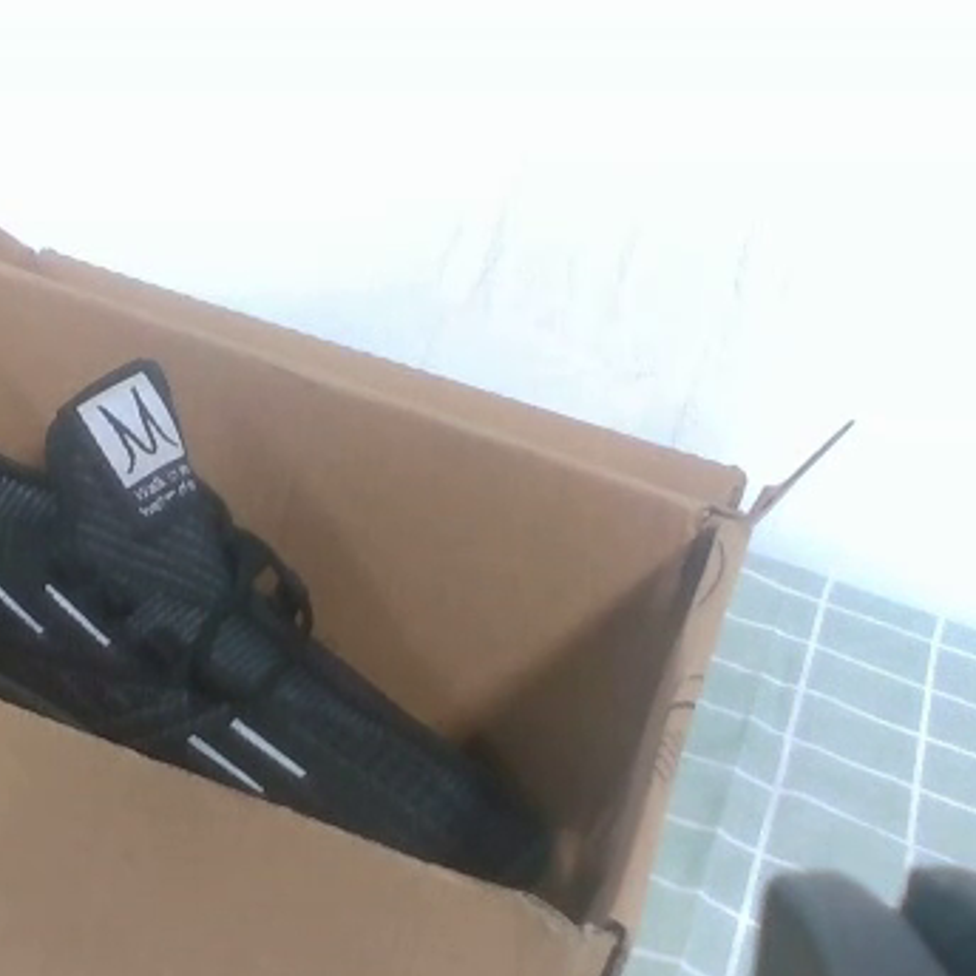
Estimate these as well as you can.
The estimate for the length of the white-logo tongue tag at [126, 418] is 0.04 m.
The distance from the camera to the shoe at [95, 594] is 0.50 m.
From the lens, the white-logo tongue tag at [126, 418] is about 0.50 m away.
